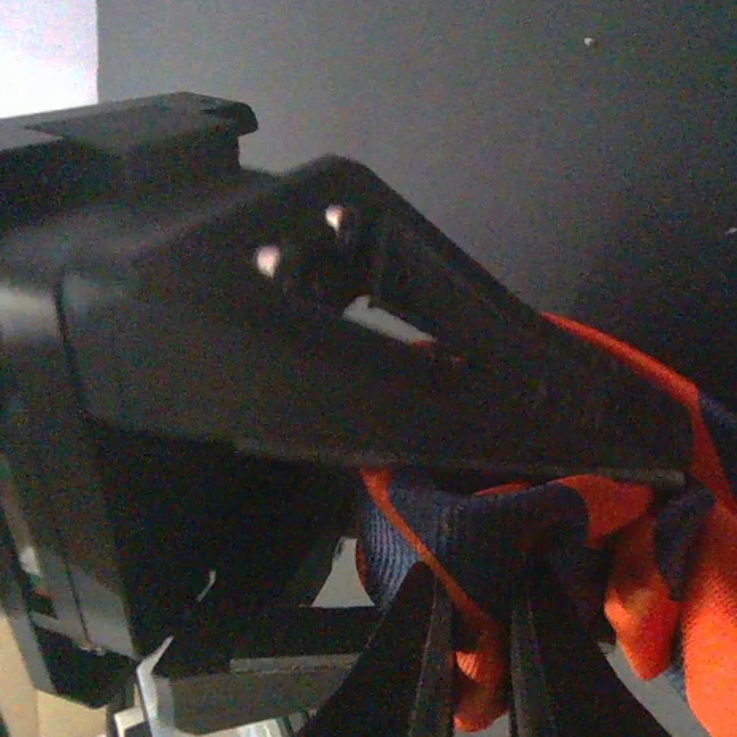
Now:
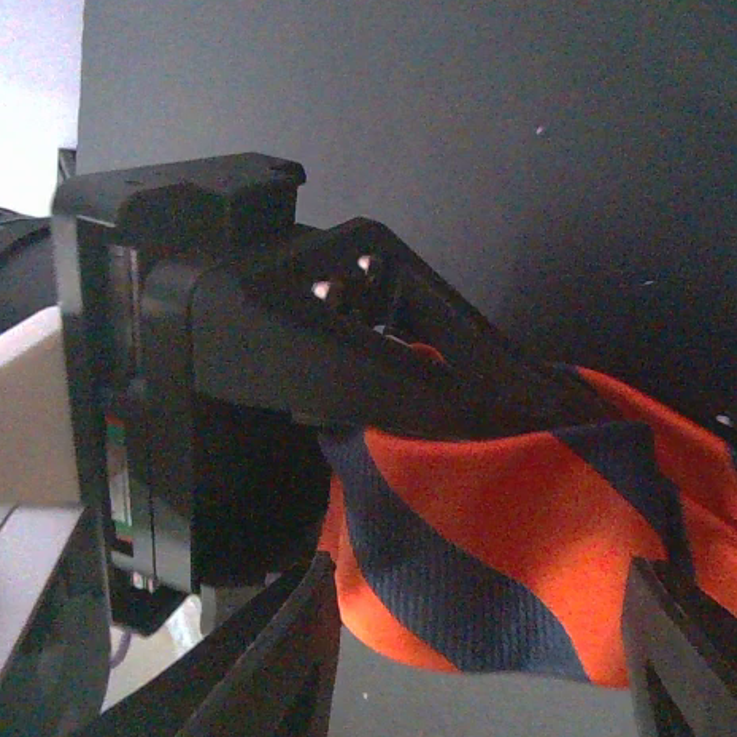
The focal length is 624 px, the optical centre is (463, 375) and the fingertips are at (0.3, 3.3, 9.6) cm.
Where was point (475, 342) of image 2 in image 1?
[491, 320]
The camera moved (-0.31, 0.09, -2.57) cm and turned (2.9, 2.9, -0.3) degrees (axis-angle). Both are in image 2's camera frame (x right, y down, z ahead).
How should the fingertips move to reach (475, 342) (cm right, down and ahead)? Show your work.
Match in image 1: (491, 320)
Lens distortion: small
Without the rotation = (491, 320) rotated by (-2.9, -2.9, 0.3) degrees = (460, 352)
Parallax in x = 460 - 475 = -15 px
Pixels from centre = 460 - 463 = -3 px
Depth = (focal length · move right - pixels from centre · move ahead) / parallax = (624 · (-0.31) - (-3) · (-2.57)) / (-15) = (-193.44 - 7.71) / (-15) = -201.15 / (-15) = 13.4 cm
Right of the camera = (x - centre x) · depth / focal length = (475 - 463) · 13.4 / 624 = 0.3 cm
Down from the camera = (y - centre y) · depth / focal length = (342 - 375) · 13.4 / 624 = -0.7 cm
Offset = (right, down, depth) - fingertips = (0.3, -0.7, 13.4) - (0.3, 3.3, 9.6) = (0.0, -4.0, 3.8) cm
Would closing now pinch that exact spot? no
